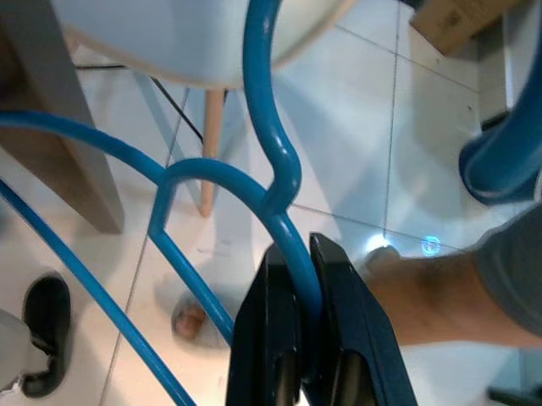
How much larger is the depth of the spot at (361,212) than that of the spot at (172,330) (inches)? -> 8.4
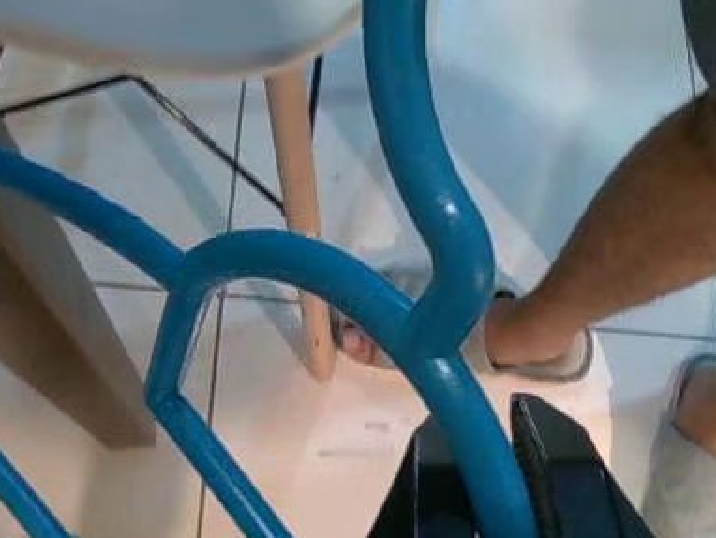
How much larger is the depth of the spot at (66,347) than that of the spot at (407,482) (inches)? -> 12.6
